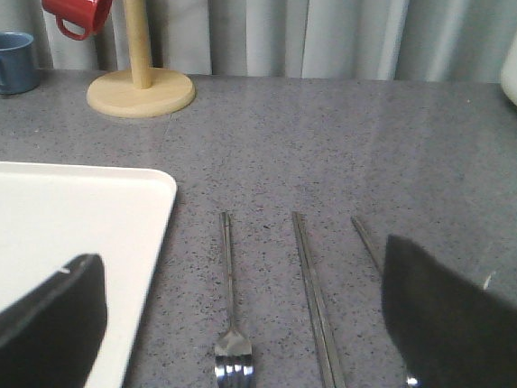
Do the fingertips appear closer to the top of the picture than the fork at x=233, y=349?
Yes.

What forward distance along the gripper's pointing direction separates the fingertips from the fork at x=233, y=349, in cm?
About 13.6 cm.

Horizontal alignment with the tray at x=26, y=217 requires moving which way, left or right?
That's left.

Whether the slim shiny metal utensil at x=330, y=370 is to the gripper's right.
yes

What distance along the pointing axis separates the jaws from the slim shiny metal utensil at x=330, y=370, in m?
0.126 m.

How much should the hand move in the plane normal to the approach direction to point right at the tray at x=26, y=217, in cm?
The gripper should go 19.6 cm left and 11.8 cm down.

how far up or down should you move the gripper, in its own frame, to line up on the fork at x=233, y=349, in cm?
Move 15.0 cm down.

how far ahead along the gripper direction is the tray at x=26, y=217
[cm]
26.0 cm more.

